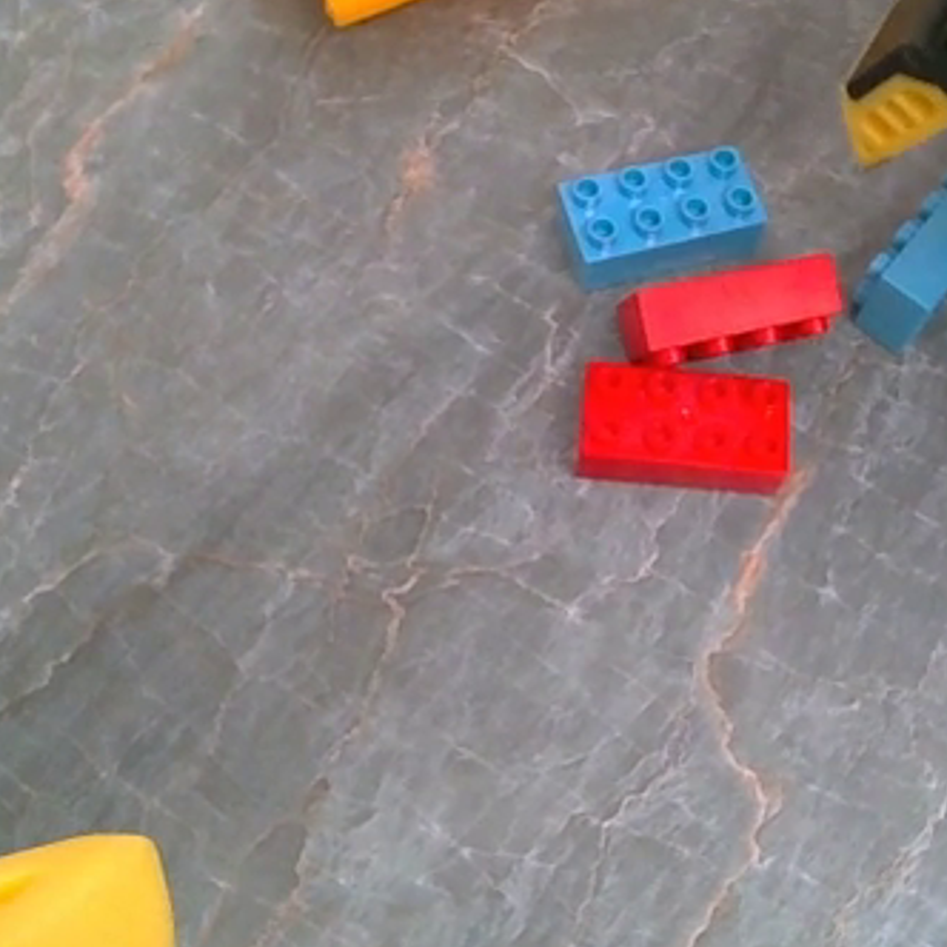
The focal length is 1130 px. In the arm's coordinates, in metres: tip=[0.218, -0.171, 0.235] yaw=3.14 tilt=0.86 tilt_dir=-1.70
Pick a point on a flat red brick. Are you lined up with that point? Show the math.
Flat red brick: at (686, 423)
Spot straight below the gripper: (526, 927)
Gap right in the image ≈ 0.044 m
Gap up in the image ≈ 0.141 m
Image right, in the arm's axes = (cos(yaw), sin(yaw)) = (cos(3.14), sin(3.14)) = (-1.000, 0.002)
Image up, in the arm's axes = (-sin(yaw), cos(yaw)) = (-0.002, -1.000)
Move = gap right × image right + gap up × image up = 0.044 × (-1.000, 0.002) + 0.141 × (-0.002, -1.000) = (-0.044, -0.141) m
Target = tip + move = (0.218, -0.171) + (-0.044, -0.141) = (0.174, -0.312) m
Distance to move = √((-0.044)² + (-0.141)²) = 0.148 m
Lined up (within 0.02 m)? 0.148 ≥ 0.02, so no
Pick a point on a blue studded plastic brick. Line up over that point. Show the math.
Blue studded plastic brick: at (663, 215)
Spot straight below the gripper: (526, 927)
Gap right in the image ≈ 0.038 m
Gap up in the image ≈ 0.213 m
Image right, in the arm's axes = (cos(yaw), sin(yaw)) = (cos(3.14), sin(3.14)) = (-1.000, 0.002)
Image up, in the arm's axes = (-sin(yaw), cos(yaw)) = (-0.002, -1.000)
Move = gap right × image right + gap up × image up = 0.038 × (-1.000, 0.002) + 0.213 × (-0.002, -1.000) = (-0.038, -0.213) m
Target = tip + move = (0.218, -0.171) + (-0.038, -0.213) = (0.180, -0.384) m
Distance to move = √((-0.038)² + (-0.213)²) = 0.216 m
Already lined up (within 0.02 m)? 0.216 ≥ 0.02, so no
